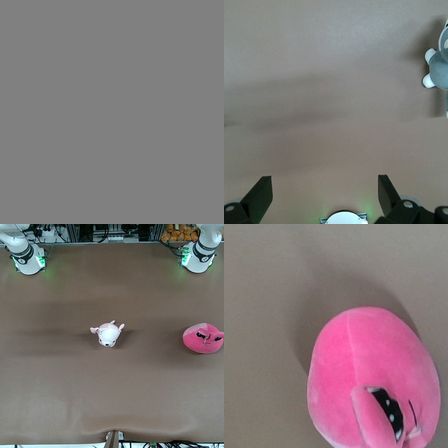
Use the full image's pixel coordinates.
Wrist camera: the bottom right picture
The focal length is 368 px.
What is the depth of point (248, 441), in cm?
56.1
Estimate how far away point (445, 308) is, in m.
0.441
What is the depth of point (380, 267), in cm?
43.6
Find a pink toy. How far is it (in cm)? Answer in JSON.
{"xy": [368, 383], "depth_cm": 33.7}
